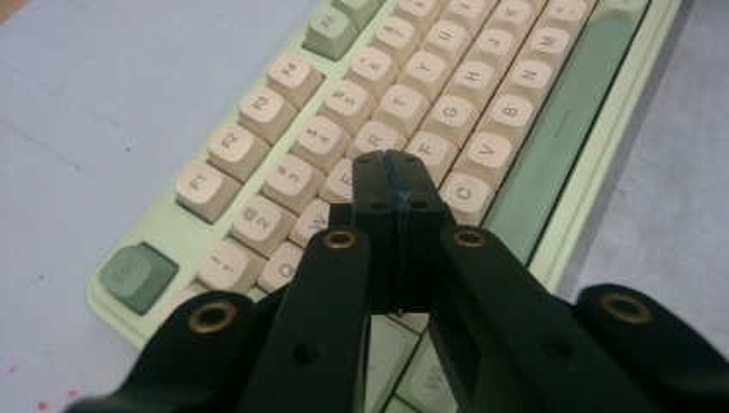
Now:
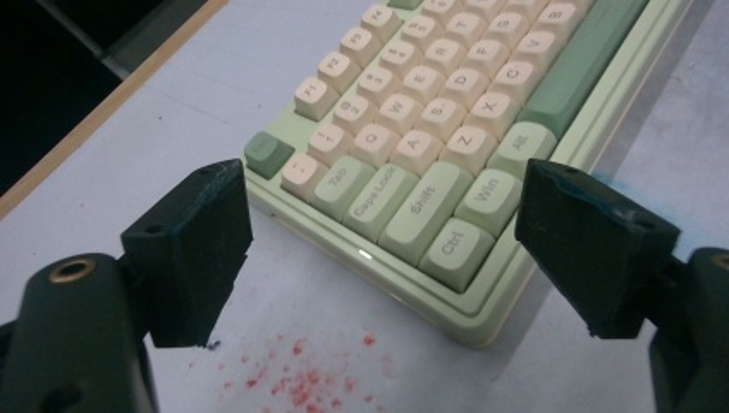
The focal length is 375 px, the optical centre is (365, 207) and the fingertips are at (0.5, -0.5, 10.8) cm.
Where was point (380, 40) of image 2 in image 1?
[295, 105]
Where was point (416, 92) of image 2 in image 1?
[342, 198]
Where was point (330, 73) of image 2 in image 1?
[226, 156]
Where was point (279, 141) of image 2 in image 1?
[155, 258]
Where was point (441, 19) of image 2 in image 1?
[373, 90]
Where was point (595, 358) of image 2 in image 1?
out of view
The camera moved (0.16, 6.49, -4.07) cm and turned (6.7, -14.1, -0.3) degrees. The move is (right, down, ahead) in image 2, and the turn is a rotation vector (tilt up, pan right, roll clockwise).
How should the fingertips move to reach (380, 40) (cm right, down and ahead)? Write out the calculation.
In image 1: (295, 105)
Lens distortion: small
Without the rotation = (295, 105) rotated by (-6.7, 14.1, 0.3) degrees = (389, 152)
Parallax in y = 152 − 40 = 112 px
Pixels from centre = 152 − 207 = -55 px
Depth = (focal length × move down − pixels from centre × move ahead) / parallax = (375 × 6.49 − (-55) × (-4.07)) / 112 = (2433.75 − 223.85) / 112 = 2209.9 / 112 = 19.7 cm
Right of the camera = (x − centre x) × depth / focal length = (380 − 365) × 19.7 / 375 = 0.8 cm
Down from the camera = (y − centre y) × depth / focal length = (40 − 207) × 19.7 / 375 = -8.8 cm
Offset = (right, down, depth) − fingertips = (0.8, -8.8, 19.7) − (0.5, -0.5, 10.8) = (0.3, -8.3, 8.9) cm
Would the fingertips close on that exact spot? no
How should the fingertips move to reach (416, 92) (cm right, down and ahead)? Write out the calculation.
In image 1: (342, 198)
Lens distortion: small
Without the rotation = (342, 198) rotated by (-6.7, 14.1, 0.3) degrees = (435, 243)
Parallax in y = 243 − 92 = 151 px
Pixels from centre = 243 − 207 = 36 px
Depth = (focal length × move down − pixels from centre × move ahead) / parallax = (375 × 6.49 − 36 × (-4.07)) / 151 = (2433.75 − (-146.52)) / 151 = 2580.27 / 151 = 17.1 cm
Right of the camera = (x − centre x) × depth / focal length = (416 − 365) × 17.1 / 375 = 2.3 cm
Down from the camera = (y − centre y) × depth / focal length = (92 − 207) × 17.1 / 375 = -5.2 cm
Offset = (right, down, depth) − fingertips = (2.3, -5.2, 17.1) − (0.5, -0.5, 10.8) = (1.8, -4.7, 6.3) cm
Would the fingertips close on that exact spot? no
